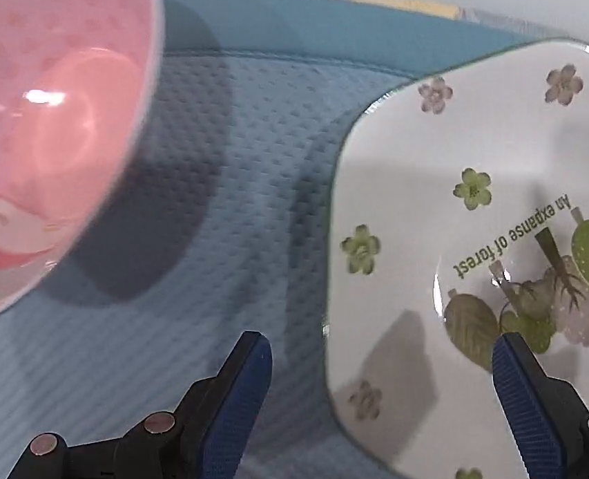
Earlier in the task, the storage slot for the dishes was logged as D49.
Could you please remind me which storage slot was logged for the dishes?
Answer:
The storage slot logged for the dishes was D49.
Which is further into the scene, point (x=542, y=451) or point (x=188, y=168)? Reply in plain English.
Answer:
Out of point (x=542, y=451) and point (x=188, y=168), the one further from the camera is point (x=188, y=168).
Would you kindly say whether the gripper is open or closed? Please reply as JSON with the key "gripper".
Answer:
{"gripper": "open"}
Compared with point (x=392, y=161), is the light blue dimple-textured fabric mat located at (x=244, y=198) farther from the camera? Reply YES or NO.
Answer:
YES
Tell me the distance from the viewpoint to point (x=227, y=158). Reply in plain English.
Answer:
The distance between the lens and point (x=227, y=158) is 17 cm.
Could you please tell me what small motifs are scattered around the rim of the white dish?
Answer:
Small flowers
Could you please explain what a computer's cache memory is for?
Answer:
Cache memory keeps frequently used data close to the processor so it can be accessed more quickly.
Point (x=59, y=395) is how far from the camera? Reply in plain English.
Answer:
The range from the camera to point (x=59, y=395) is 15 cm.
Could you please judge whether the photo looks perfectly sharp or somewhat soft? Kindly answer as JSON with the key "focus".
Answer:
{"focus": "somewhat soft"}
